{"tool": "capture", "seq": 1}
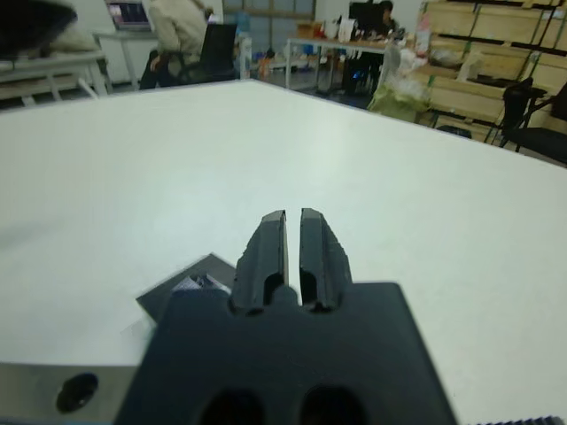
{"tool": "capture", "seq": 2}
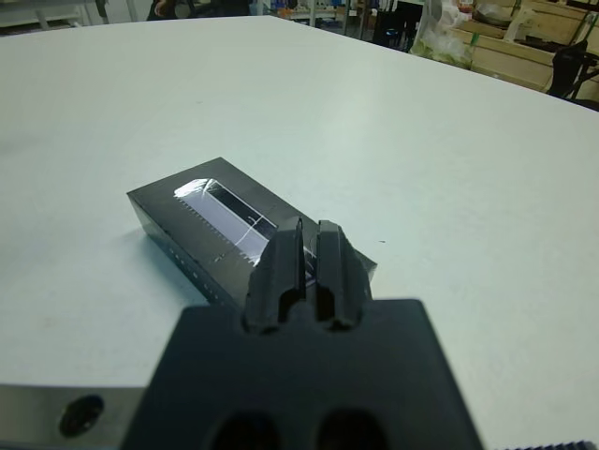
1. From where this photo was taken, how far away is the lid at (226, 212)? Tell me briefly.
Depth: 0.139 metres.
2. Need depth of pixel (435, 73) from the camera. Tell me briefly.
0.458 metres or so.
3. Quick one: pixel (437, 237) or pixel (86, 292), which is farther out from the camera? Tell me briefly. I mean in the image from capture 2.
That's pixel (437, 237).
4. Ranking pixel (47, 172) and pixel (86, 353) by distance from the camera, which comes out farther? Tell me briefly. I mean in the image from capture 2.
Pixel (47, 172) is the farther one.
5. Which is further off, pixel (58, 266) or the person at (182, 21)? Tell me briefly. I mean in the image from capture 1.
The person at (182, 21) lies farther out.
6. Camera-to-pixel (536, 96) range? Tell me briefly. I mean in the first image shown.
Somewhere near 1.627 metres.
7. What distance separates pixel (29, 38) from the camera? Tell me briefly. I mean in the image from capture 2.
Approximately 0.478 metres.
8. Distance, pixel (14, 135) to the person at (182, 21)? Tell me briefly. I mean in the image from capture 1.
Around 1.965 metres.
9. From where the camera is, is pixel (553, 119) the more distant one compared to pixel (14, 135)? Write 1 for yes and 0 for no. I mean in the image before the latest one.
1
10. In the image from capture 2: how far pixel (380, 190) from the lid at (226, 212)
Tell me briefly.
Close to 0.117 metres.
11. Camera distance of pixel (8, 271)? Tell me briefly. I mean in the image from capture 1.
0.197 metres, roughly.
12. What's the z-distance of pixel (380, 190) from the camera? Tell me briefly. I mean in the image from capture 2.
0.204 metres.
